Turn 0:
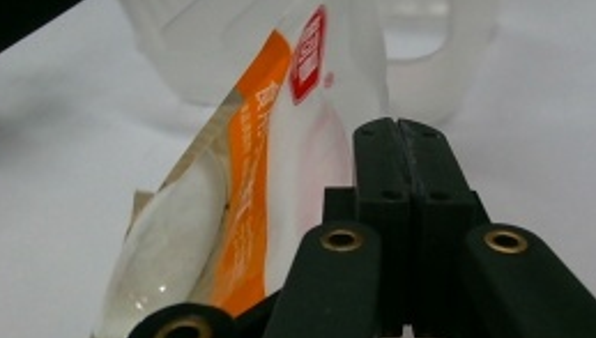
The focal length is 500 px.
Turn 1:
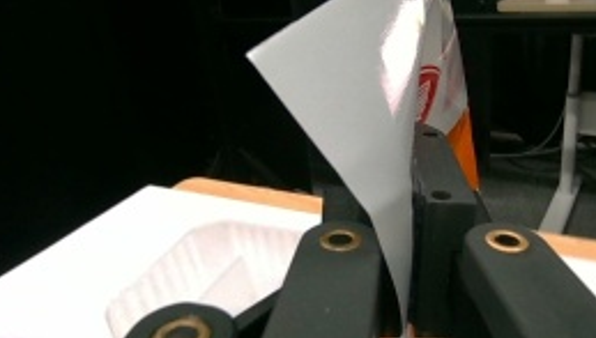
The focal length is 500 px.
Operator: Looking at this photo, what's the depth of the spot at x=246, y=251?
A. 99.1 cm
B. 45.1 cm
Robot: B
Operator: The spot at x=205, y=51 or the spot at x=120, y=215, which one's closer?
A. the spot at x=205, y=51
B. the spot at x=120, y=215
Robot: B
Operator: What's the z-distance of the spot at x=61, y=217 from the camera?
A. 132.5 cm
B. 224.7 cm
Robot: A
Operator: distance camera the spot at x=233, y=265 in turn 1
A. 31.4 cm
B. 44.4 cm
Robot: B
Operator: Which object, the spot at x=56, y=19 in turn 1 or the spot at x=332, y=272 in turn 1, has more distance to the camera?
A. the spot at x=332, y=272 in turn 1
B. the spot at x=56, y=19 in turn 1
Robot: B
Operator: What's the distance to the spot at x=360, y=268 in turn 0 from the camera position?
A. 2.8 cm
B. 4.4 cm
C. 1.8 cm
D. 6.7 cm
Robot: D
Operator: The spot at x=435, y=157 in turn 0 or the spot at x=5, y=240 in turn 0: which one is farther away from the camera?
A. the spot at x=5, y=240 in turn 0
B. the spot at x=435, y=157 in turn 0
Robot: A
